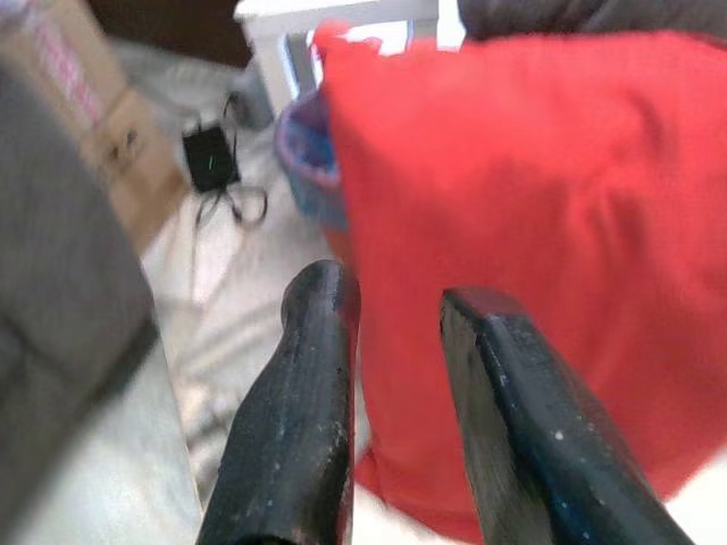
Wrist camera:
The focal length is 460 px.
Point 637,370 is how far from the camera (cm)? 30.1
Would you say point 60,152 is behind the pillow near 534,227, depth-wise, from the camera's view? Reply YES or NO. YES
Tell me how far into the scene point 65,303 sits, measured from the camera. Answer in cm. 56.2
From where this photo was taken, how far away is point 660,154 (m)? 0.235
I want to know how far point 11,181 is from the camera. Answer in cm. 47.8
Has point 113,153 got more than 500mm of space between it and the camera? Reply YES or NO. YES
